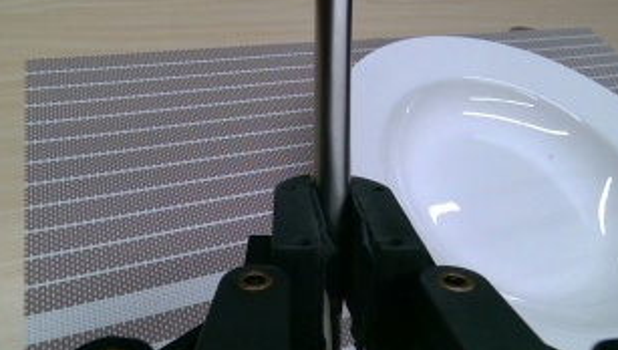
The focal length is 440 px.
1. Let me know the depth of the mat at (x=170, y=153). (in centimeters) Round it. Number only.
22
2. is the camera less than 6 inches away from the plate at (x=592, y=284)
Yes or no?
no
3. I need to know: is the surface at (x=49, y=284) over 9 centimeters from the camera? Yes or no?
yes
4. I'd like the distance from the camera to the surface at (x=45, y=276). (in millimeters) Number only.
169
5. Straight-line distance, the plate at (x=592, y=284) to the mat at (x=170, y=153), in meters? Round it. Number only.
0.22
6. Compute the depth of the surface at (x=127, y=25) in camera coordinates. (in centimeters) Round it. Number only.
27
